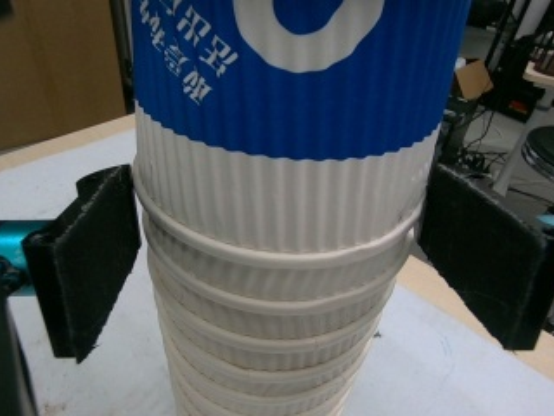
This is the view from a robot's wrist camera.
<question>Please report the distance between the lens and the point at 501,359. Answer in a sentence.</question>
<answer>Measured from the camera, the point at 501,359 is 366 mm away.</answer>
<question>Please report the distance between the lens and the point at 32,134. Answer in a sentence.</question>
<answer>Measured from the camera, the point at 32,134 is 1767 mm away.</answer>
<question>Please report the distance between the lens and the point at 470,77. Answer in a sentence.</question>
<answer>Measured from the camera, the point at 470,77 is 2225 mm away.</answer>
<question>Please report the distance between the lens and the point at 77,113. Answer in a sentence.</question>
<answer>Measured from the camera, the point at 77,113 is 1840 mm away.</answer>
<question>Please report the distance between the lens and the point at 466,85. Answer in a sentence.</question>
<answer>Measured from the camera, the point at 466,85 is 2150 mm away.</answer>
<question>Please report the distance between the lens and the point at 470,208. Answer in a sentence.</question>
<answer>Measured from the camera, the point at 470,208 is 92 mm away.</answer>
